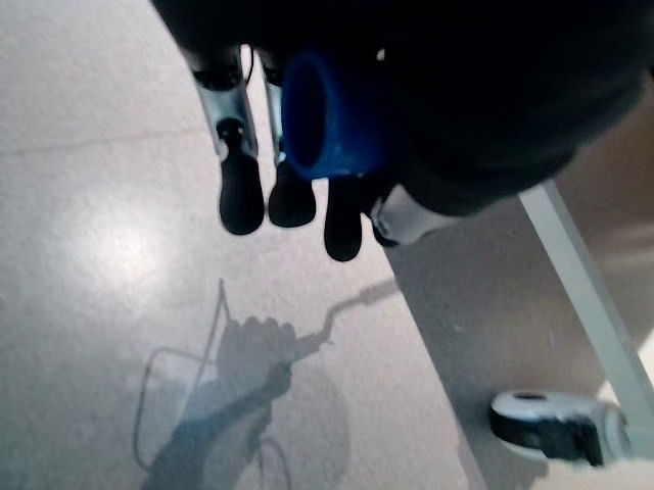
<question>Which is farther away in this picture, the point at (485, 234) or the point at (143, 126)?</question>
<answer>The point at (485, 234), I'd say.</answer>
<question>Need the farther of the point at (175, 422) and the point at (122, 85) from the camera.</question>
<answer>Farther: the point at (122, 85)</answer>
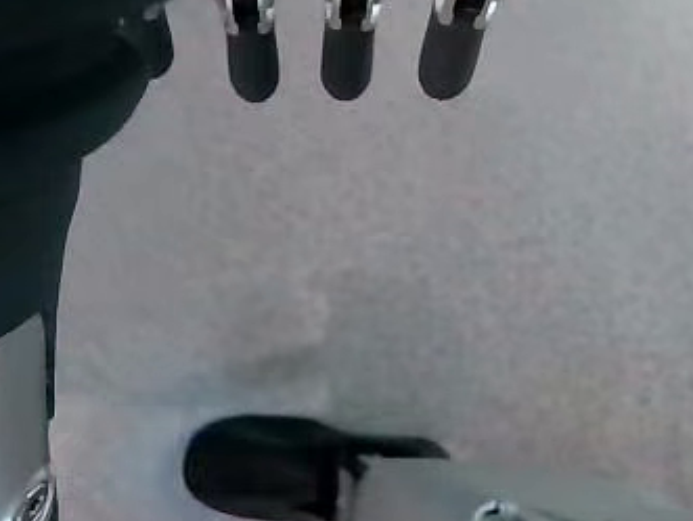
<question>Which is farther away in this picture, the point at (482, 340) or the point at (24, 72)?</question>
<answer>The point at (482, 340), I'd say.</answer>
